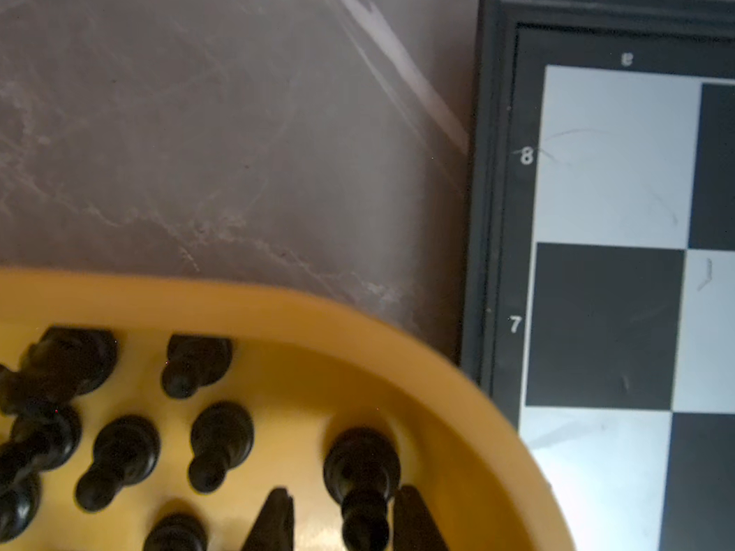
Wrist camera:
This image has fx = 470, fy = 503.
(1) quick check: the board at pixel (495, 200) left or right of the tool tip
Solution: Right, no doubt.
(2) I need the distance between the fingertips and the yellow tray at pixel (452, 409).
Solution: About 4.9 cm.
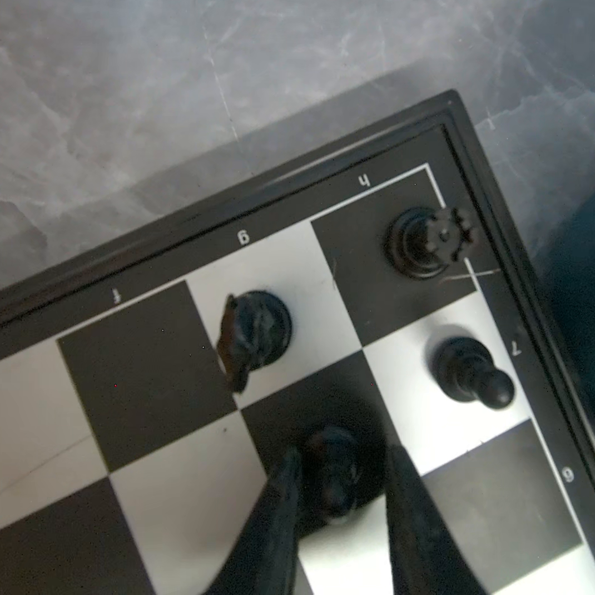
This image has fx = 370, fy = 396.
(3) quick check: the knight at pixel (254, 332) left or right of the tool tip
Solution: Left, no doubt.
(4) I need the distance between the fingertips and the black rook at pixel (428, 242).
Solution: About 5.9 cm.
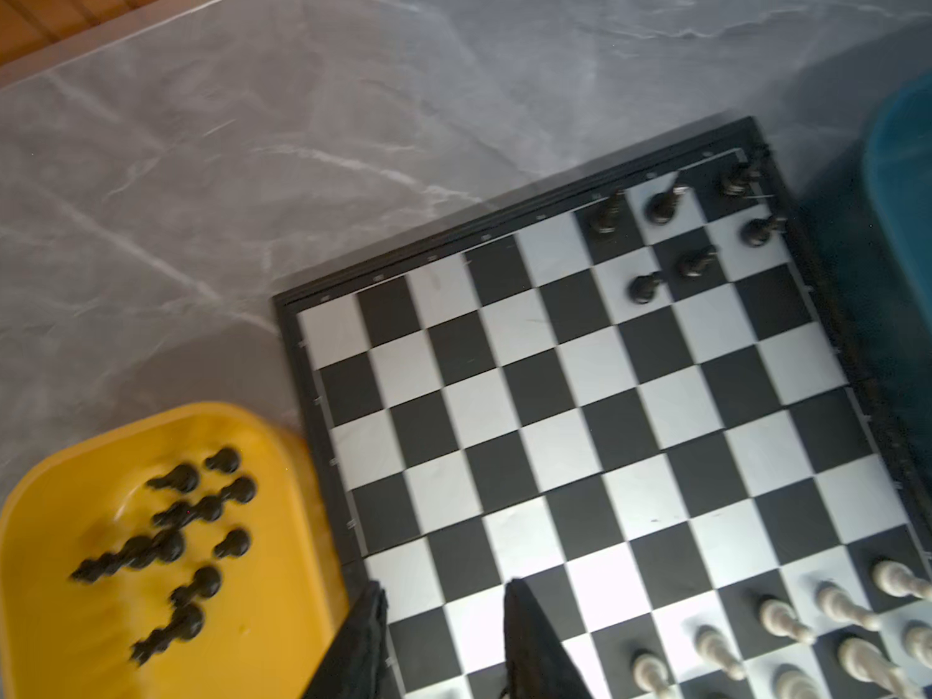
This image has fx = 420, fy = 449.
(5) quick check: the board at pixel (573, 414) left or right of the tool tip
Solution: Right, no doubt.
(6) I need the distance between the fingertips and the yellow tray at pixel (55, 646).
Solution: About 26.4 cm.
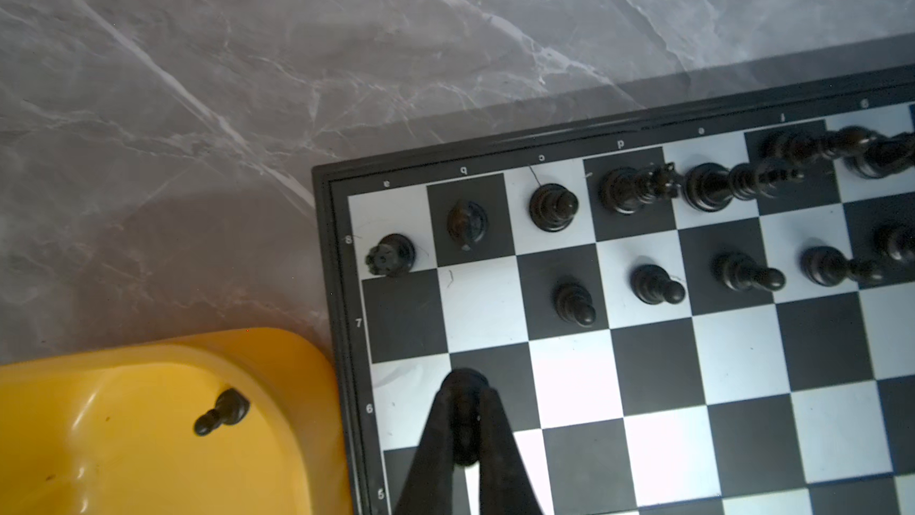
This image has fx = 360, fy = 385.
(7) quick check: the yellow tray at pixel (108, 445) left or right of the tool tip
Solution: Left, no doubt.
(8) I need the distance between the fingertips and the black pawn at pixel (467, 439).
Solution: About 1.3 cm.
